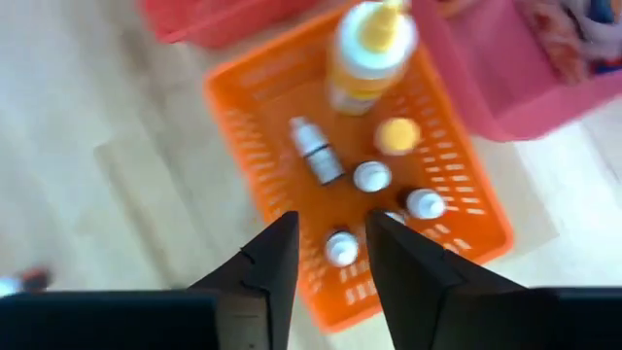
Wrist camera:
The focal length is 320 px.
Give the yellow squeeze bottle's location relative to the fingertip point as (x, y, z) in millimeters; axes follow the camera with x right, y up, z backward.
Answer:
12, 66, -10
